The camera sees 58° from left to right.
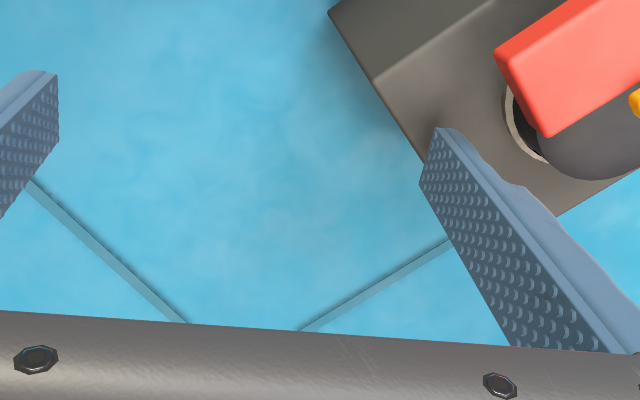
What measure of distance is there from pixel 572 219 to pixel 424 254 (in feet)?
0.365

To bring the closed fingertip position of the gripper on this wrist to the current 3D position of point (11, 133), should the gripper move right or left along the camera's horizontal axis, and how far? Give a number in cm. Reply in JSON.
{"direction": "left", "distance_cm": 5.7}

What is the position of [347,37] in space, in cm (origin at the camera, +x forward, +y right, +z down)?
(27.1, 1.3, -7.6)

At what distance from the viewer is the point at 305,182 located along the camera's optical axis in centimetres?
38.7

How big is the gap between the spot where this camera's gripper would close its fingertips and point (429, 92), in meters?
0.068

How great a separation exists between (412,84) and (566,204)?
90 millimetres

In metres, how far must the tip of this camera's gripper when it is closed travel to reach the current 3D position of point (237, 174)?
0.176

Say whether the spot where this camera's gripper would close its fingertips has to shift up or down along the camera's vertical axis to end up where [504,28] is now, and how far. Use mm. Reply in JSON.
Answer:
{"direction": "up", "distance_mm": 38}

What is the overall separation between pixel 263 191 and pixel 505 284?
25.3 cm

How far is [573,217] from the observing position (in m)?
0.423

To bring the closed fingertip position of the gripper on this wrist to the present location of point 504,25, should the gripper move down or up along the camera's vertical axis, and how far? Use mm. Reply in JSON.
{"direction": "up", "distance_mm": 39}

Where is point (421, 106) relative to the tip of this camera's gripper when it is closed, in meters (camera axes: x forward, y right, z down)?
(0.014, 0.062, -0.012)

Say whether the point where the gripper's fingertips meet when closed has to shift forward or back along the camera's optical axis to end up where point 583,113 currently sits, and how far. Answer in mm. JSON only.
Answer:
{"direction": "back", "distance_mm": 32}

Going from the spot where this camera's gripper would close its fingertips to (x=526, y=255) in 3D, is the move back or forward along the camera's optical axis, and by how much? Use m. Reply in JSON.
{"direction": "back", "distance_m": 0.064}

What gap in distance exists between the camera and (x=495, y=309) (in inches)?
6.03

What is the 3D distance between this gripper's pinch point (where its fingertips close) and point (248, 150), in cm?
16.7

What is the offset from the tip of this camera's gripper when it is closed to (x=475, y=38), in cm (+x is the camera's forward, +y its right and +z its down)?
(0.4, 8.0, -3.5)

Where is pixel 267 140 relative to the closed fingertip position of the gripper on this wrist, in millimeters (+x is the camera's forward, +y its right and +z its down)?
(164, -10, -14)

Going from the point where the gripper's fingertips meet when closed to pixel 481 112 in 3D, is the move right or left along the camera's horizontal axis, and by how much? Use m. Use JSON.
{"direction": "right", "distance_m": 0.086}

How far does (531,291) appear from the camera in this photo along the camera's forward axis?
137mm
